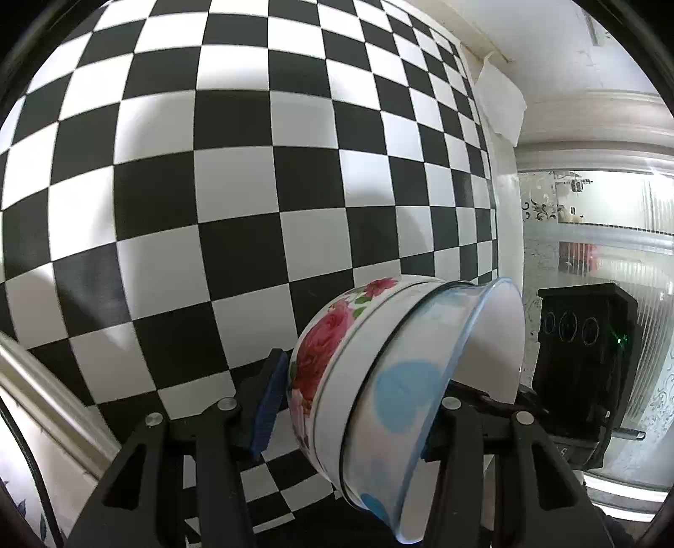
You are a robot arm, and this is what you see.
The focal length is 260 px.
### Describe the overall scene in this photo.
A wide-angle view shows a stack of bowls tipped on its side between black gripper jaws. Behind it is a surface with a black and white checkered pattern. On the right are a black device and a pale glass panel with decorative scrollwork.

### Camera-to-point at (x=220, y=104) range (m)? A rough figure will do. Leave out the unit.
0.10

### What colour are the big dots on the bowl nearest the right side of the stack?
Blue

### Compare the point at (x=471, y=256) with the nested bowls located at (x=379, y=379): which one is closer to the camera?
nested bowls located at (x=379, y=379)

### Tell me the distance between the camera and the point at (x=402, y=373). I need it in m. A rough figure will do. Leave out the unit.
0.07

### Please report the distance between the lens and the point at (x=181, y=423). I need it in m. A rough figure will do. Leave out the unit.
0.07

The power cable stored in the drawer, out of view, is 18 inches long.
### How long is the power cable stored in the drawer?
18 inches

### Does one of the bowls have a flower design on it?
Yes, it has flowers.

